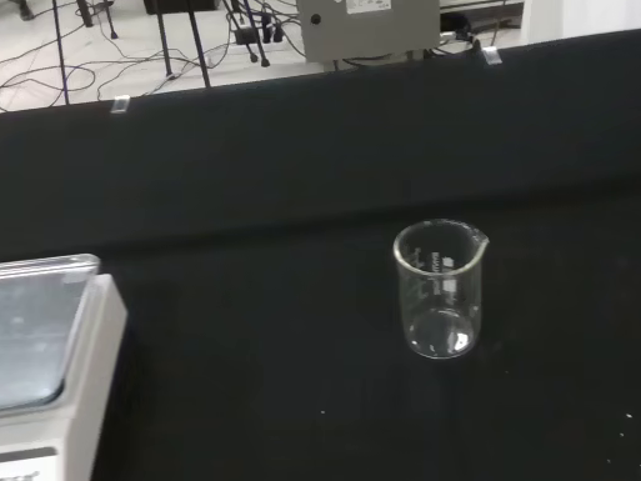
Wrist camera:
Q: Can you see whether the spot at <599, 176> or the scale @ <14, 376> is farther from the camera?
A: The spot at <599, 176>
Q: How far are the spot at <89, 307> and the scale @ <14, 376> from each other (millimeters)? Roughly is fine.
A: 80 mm
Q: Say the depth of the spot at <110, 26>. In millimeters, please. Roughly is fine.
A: 3125 mm
